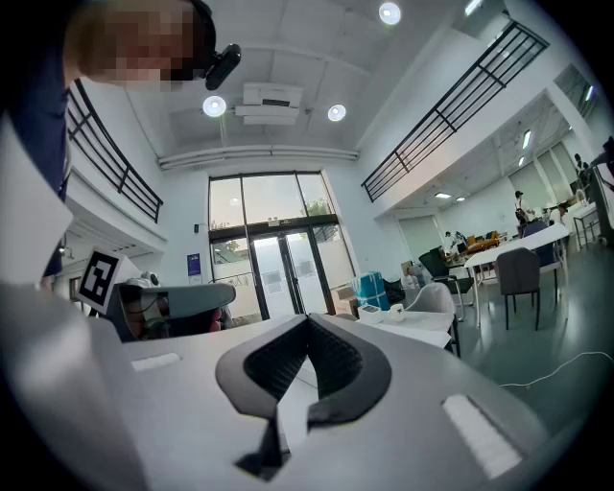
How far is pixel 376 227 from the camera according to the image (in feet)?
13.529

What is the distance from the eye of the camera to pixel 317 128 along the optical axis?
13.055ft

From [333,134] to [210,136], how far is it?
3912 millimetres

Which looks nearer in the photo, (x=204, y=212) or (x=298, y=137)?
(x=204, y=212)

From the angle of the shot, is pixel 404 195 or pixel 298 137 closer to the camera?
pixel 404 195

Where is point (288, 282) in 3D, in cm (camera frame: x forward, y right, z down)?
(329.4, -50.9, 91.8)

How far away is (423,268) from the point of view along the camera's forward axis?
11.634ft

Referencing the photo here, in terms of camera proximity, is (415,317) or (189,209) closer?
(415,317)

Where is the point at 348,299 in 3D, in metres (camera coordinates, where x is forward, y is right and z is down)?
(2.764, 0.777, 1.142)

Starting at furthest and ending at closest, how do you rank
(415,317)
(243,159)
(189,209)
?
(243,159) → (189,209) → (415,317)

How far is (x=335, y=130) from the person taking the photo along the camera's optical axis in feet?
13.672

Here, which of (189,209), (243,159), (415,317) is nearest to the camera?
(415,317)

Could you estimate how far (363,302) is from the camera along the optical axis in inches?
98.75

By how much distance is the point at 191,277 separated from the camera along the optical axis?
2459mm

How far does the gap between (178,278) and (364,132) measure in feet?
19.950

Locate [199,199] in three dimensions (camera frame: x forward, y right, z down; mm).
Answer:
(2971, -2721, -1060)

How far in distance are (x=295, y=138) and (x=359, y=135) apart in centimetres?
203.6

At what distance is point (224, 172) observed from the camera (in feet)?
11.523

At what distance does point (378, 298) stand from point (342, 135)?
5.252 metres

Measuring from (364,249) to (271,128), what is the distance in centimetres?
449.0

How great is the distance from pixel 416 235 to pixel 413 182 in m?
2.566

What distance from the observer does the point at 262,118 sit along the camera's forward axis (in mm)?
2817

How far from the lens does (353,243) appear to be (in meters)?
3.755
